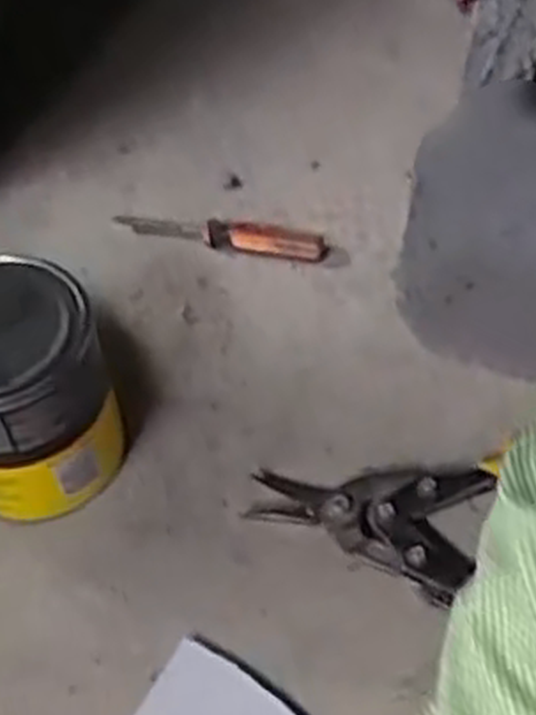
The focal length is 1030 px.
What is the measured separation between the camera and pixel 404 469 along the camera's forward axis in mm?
633

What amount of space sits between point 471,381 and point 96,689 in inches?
11.60

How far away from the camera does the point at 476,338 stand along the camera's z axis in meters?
0.646

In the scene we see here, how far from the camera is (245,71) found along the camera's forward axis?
84.8cm

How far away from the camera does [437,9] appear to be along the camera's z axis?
2.982ft

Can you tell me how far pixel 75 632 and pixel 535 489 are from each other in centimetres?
33.0

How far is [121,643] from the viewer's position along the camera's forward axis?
57.6 centimetres

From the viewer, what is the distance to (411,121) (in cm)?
81.7

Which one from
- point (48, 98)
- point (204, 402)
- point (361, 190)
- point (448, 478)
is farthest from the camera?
point (48, 98)

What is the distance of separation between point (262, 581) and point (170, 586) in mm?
53

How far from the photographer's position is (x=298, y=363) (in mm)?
684

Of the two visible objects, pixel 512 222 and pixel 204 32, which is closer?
pixel 512 222

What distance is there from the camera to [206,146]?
0.800 meters

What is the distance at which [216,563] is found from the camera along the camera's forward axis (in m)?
0.605

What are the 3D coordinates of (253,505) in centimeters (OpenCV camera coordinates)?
(-0.8, 8.7, 61.3)

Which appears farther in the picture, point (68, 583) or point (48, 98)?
point (48, 98)

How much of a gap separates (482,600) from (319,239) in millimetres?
424

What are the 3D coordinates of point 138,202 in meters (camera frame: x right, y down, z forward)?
(-0.096, -0.115, 0.770)

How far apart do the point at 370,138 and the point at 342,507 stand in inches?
13.01

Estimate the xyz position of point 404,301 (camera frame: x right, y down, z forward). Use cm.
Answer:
(8.7, -3.5, 65.5)

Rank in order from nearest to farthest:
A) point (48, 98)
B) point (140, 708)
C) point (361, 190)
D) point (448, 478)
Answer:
point (140, 708), point (448, 478), point (361, 190), point (48, 98)

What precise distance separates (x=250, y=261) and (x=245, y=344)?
7.1cm
